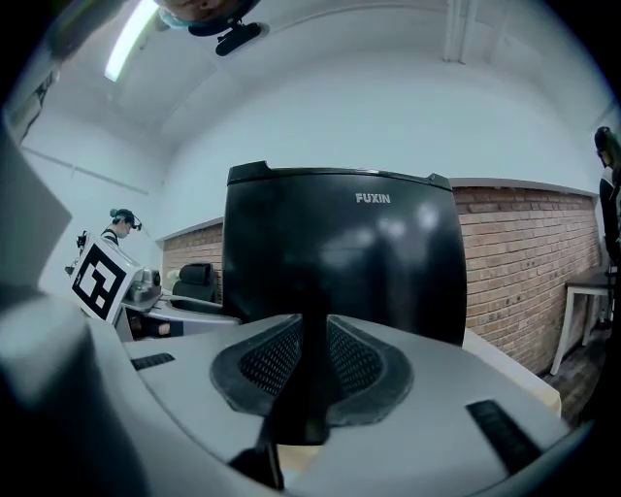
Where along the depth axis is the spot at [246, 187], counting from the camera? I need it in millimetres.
That's 169 mm.
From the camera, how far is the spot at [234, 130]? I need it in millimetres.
Depth: 1117 mm.
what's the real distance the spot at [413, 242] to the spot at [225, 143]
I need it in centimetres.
Around 166.6 cm.
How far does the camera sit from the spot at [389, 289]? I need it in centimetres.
Estimated at 15.3 cm.
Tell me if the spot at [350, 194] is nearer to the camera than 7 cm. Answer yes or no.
No.
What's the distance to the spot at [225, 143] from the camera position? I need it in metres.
Somewhere near 1.134 m.
